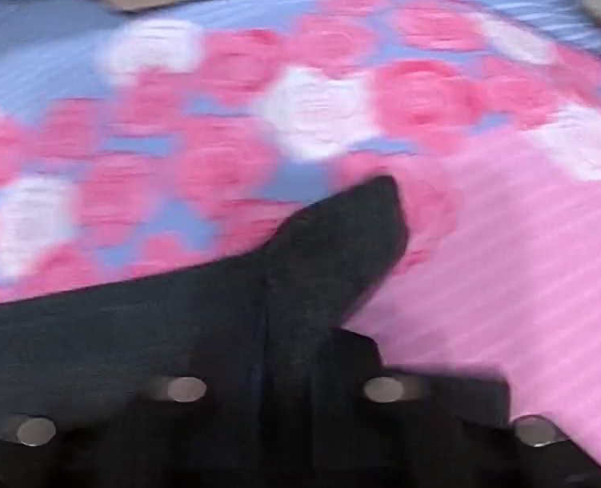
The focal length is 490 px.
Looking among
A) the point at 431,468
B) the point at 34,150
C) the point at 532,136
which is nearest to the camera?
the point at 431,468

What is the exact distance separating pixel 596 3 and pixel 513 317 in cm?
17.8

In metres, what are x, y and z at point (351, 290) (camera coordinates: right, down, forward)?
(0.013, 0.012, 0.122)

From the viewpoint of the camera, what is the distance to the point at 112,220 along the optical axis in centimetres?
14.5

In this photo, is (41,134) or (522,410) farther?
(41,134)

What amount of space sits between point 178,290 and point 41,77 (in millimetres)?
117

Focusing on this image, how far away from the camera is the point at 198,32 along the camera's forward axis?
6.69 inches

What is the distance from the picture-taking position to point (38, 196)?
0.501ft

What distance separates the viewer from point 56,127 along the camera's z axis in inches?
6.41

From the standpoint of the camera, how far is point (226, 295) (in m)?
0.127

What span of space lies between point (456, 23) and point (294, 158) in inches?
3.22

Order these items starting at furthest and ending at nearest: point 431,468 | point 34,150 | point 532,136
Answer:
point 34,150 > point 532,136 > point 431,468

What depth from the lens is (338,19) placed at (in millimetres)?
164

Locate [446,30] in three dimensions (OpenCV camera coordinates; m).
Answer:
(0.053, -0.075, 0.159)

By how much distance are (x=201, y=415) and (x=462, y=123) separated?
11.1 cm

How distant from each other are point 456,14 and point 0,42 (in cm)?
20.6

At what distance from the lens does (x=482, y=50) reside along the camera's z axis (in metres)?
0.154

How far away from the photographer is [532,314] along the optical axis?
0.385 ft

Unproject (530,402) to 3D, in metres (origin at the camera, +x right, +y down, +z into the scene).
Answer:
(0.057, 0.041, 0.109)

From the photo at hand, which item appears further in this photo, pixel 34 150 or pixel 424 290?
pixel 34 150

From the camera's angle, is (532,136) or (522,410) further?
(532,136)

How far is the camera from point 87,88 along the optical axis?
0.167 meters

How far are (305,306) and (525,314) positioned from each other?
57 millimetres
